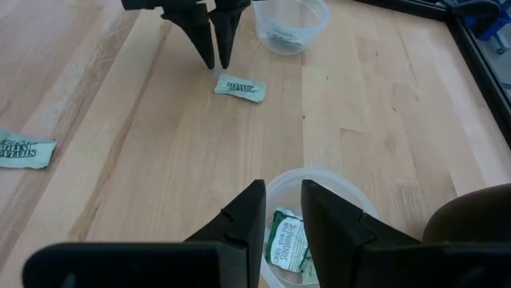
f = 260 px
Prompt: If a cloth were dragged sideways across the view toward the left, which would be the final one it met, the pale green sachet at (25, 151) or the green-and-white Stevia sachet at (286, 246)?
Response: The pale green sachet

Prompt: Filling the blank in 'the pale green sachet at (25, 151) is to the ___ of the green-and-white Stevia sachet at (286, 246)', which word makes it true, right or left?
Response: Left

